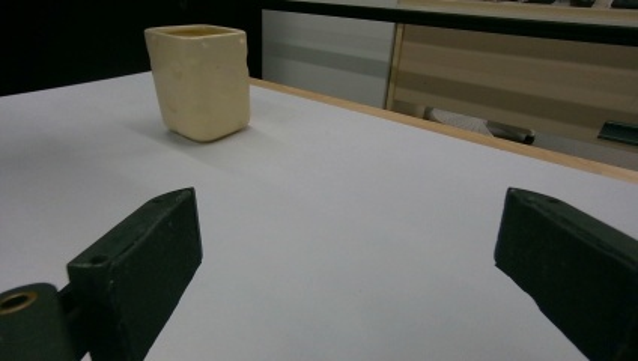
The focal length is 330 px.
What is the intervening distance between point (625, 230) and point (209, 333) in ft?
1.005

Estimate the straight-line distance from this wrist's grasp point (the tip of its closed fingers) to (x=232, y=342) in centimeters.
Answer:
10.3

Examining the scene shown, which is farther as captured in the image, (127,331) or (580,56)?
(580,56)

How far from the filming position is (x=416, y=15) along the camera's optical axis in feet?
3.395

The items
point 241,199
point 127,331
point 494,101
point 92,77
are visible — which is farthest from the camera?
point 494,101

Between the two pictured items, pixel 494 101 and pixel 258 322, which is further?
pixel 494 101

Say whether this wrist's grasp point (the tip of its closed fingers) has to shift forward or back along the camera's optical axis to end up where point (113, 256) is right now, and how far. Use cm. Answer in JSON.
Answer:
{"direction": "back", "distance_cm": 5.3}

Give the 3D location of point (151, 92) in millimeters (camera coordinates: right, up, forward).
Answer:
(-264, 139, 515)

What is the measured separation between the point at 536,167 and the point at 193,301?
13.49 inches

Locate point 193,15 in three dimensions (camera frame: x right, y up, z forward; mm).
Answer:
(-447, 589, 1164)

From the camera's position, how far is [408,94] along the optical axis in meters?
1.498

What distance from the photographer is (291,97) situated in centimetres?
51.8

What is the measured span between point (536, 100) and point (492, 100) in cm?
14.9

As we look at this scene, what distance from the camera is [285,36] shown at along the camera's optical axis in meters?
1.659

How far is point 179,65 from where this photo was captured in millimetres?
309

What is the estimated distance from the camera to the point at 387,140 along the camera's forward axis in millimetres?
384

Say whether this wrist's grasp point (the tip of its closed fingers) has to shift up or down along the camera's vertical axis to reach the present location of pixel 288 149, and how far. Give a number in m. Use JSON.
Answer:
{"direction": "up", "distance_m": 0.039}

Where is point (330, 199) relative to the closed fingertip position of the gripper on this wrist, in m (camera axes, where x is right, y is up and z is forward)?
(0.001, -0.009, 0.162)

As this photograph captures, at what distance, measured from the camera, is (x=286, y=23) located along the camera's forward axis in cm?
162.2

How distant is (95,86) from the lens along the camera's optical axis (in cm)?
52.9

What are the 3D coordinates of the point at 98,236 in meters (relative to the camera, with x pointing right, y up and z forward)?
(-0.151, -0.039, 0.224)

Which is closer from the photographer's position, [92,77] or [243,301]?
[243,301]

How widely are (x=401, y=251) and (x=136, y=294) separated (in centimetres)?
18.5

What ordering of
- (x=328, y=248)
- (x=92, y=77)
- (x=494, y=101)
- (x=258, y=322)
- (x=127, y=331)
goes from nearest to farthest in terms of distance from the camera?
(x=127, y=331) → (x=258, y=322) → (x=328, y=248) → (x=92, y=77) → (x=494, y=101)

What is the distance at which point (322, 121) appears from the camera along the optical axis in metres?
0.432

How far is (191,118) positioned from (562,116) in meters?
1.355

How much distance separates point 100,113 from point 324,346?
426 mm
